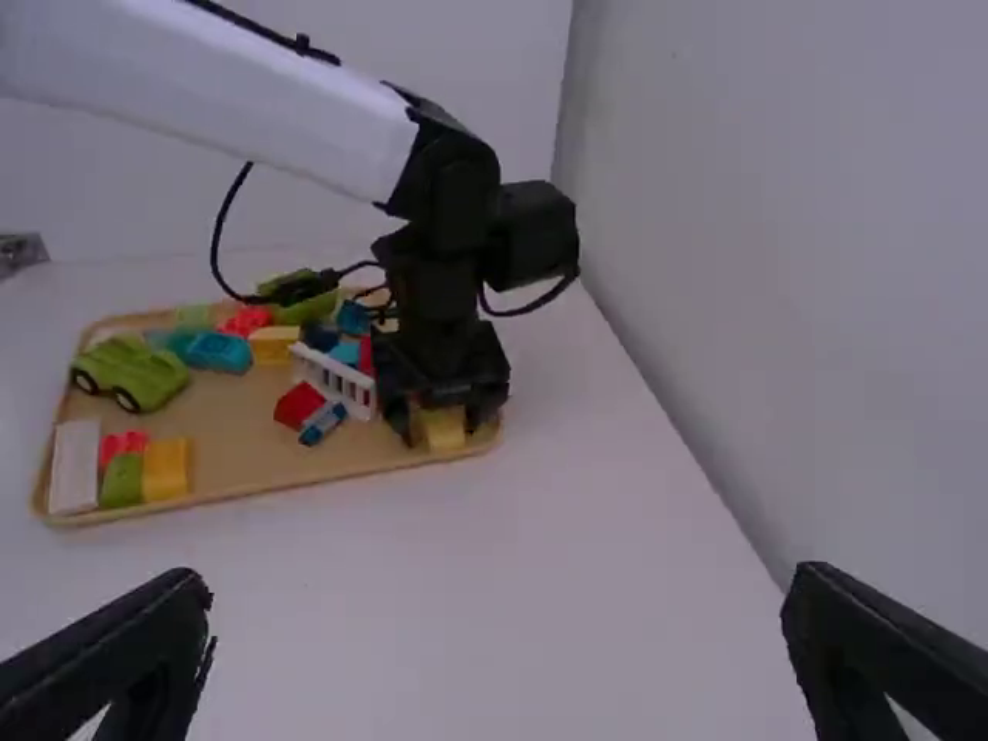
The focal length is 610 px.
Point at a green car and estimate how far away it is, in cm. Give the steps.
Position in the image: (142, 377)
Edge pixels: (84, 352), (177, 394)
Span in the image = √((177 - 84)² + (394 - 352)²) = 102 px
Physical span ≈ 9.3 cm
Distance = focal length × physical span / span in the image = 610 × 9.3 / 102 = 55.6 cm
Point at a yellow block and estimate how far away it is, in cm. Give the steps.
Position in the image: (165, 456)
Edge pixels: (142, 470), (187, 470)
Span in the image = 187 - 142 = 45 px
Physical span ≈ 3.4 cm
Distance = focal length × physical span / span in the image = 610 × 3.4 / 45 = 46.1 cm
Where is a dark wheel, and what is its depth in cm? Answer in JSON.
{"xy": [84, 382], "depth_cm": 54.6}
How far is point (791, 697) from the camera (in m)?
0.405
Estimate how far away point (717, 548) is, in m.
0.489
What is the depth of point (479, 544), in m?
0.475
